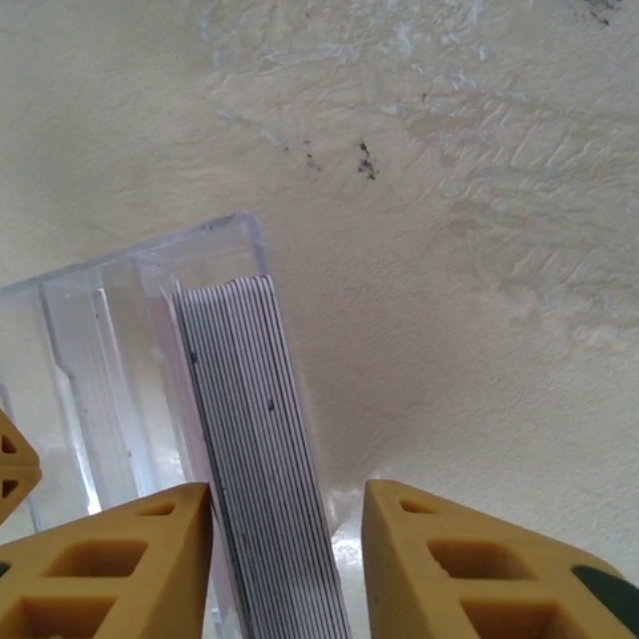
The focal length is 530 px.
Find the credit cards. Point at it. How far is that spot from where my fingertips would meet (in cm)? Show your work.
Where the fingertips would meet: at (289, 505), depth: about 9.4 cm
Credit cards: at (256, 439), depth: about 9.2 cm
Ahead = object depth - fingertip depth = 9.2 - 9.4 = -0.2 cm
Right of the fingertips: about -0.6 cm
Down from the fingertips: about -1.2 cm
Straight-line distance = sqrt(ahead^2 + right^2 + down^2) = sqrt((-0.2)^2 + (-0.6)^2 + (-1.2)^2) = 1.4 cm
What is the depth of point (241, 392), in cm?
9.2
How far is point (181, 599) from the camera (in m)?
0.07
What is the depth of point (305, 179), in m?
0.16
